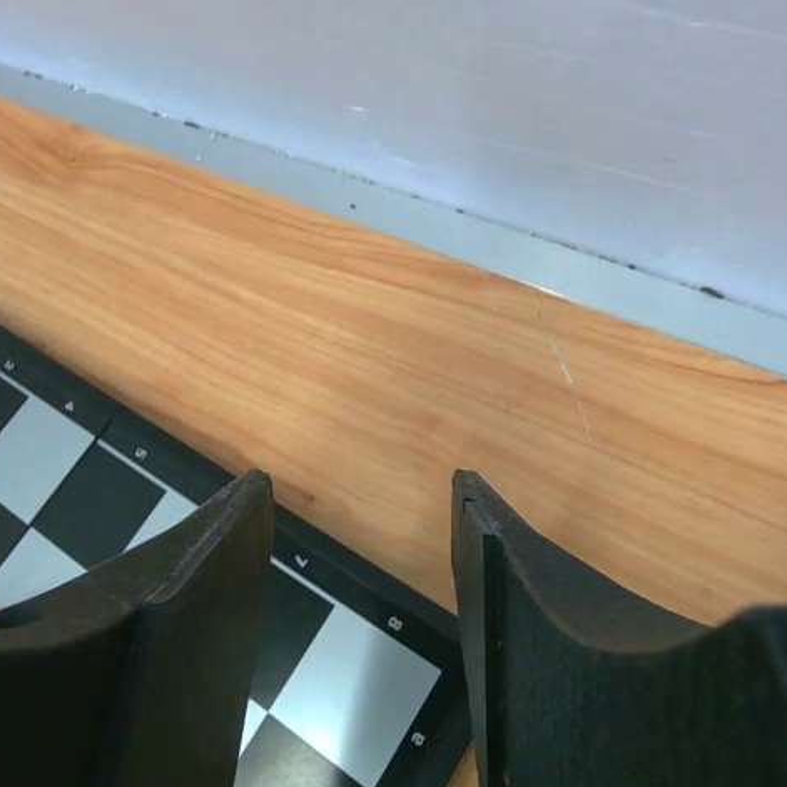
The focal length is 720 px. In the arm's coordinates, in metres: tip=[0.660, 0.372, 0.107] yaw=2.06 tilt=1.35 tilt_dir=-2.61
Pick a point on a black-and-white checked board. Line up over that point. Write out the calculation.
Black-and-white checked board: pixel (19, 477)
Where the gripper would land: (409, 570)
Error right in the image ≈ -0.123 m
Error up in the image ≈ 0.030 m
Image right, in the arm's axes = (cos(yaw), sin(yaw)) = (cos(2.06), sin(2.06)) = (-0.470, 0.883)
Image up, in the arm's axes = (-sin(yaw), cos(yaw)) = (-0.883, -0.470)
Move = error right × image right + error up × image up = -0.123 × (-0.470, 0.883) + 0.030 × (-0.883, -0.470) = (0.031, -0.123) m
Target = tip + move = (0.660, 0.372) + (0.031, -0.123) = (0.691, 0.249) m
Distance to move = √(0.031² + (-0.123)²) = 0.127 m
Lined up before moving (within 0.02 m)? 0.127 ≥ 0.02, so no
